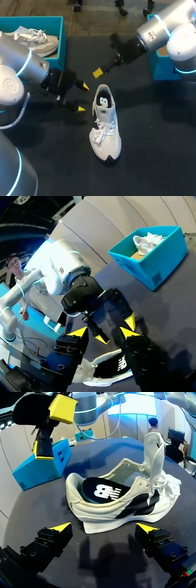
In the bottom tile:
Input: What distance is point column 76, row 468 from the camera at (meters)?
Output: 0.419 m.
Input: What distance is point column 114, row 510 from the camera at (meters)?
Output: 0.127 m.
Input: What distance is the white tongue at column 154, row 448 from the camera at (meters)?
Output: 0.111 m.
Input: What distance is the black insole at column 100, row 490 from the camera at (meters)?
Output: 0.150 m.
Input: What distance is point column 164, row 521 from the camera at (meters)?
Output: 0.153 m.
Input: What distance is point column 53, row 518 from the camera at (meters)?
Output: 0.221 m.
